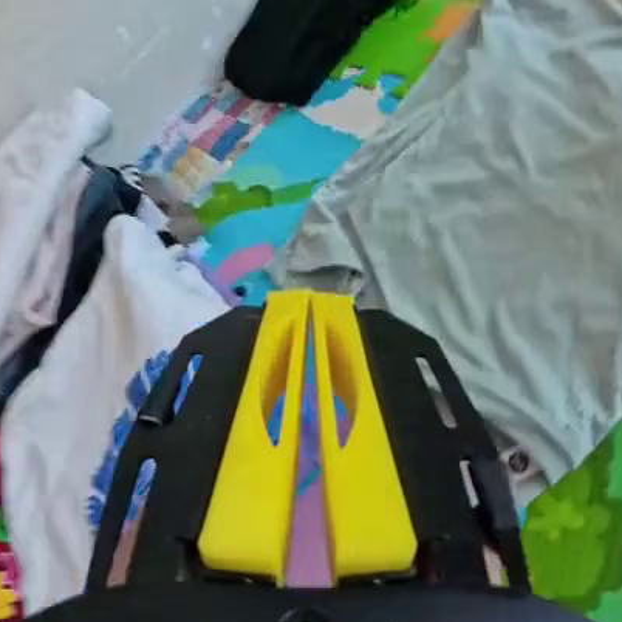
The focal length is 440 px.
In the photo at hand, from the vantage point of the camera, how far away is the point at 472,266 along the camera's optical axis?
1.089ft

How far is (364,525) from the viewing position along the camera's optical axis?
67mm

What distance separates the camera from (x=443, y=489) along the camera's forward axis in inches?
2.80

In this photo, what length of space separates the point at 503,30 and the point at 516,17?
35 millimetres

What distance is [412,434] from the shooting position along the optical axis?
81 mm

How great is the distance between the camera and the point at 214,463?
7.6 cm

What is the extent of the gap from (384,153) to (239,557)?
1.445 feet

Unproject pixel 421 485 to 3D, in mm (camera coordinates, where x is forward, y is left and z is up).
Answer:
(72, -19, -31)

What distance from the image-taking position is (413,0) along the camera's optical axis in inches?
21.68

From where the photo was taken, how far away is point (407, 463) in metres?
0.076

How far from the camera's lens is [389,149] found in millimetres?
440

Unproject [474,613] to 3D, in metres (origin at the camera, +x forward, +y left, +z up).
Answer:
(0.047, -0.021, -0.040)

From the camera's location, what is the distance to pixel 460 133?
1.266 ft

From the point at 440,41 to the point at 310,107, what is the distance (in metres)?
0.203

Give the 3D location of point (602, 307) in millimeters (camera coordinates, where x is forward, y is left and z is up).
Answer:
(262, -200, 1)
